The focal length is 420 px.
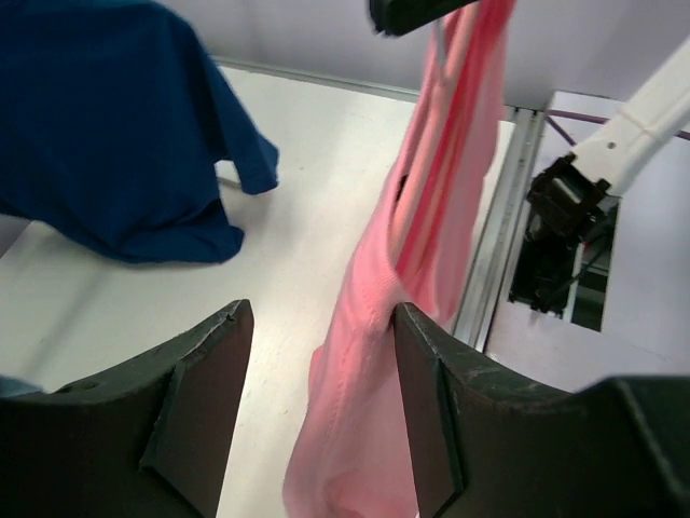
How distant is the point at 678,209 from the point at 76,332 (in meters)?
0.868

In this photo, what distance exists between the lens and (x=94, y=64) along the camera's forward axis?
1.354ft

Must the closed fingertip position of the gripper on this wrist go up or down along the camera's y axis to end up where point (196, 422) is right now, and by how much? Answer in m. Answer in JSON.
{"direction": "down", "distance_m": 0.019}

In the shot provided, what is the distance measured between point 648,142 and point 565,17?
0.303 meters

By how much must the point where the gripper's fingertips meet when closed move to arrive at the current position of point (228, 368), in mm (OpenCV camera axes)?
(-26, 13, -28)

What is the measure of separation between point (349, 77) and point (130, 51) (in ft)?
1.651

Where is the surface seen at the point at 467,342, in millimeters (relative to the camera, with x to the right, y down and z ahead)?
(166, 101, 536)

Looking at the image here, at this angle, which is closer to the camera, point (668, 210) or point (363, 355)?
point (363, 355)

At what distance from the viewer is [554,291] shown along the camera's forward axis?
541 millimetres

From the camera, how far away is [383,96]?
0.751 metres

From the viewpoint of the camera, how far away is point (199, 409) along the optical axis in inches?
3.86

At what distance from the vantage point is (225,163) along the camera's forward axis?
70.0 cm

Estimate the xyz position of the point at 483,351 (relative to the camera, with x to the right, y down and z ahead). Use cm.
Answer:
(18.4, 11.1, 53.0)

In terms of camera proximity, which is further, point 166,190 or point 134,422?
point 166,190

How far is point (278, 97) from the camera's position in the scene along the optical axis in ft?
2.562

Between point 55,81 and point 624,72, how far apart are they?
75.9cm

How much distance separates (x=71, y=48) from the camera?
0.398m

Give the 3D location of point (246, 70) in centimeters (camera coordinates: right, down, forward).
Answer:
(-17.9, -38.0, 83.3)

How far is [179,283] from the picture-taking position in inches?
24.42

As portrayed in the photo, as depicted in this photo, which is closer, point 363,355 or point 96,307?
point 363,355

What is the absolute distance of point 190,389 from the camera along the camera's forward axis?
92 millimetres

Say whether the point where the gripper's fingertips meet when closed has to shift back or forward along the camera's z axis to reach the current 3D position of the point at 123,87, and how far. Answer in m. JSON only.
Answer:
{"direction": "forward", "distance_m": 0.285}

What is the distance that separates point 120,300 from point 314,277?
28.9cm

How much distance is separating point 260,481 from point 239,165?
0.371 metres

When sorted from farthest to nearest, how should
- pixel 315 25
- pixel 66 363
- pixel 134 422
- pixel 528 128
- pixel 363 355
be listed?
pixel 315 25, pixel 528 128, pixel 66 363, pixel 363 355, pixel 134 422

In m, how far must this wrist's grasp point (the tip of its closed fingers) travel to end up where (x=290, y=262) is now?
0.470

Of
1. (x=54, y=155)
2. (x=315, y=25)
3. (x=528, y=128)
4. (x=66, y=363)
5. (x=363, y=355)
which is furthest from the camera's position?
(x=315, y=25)
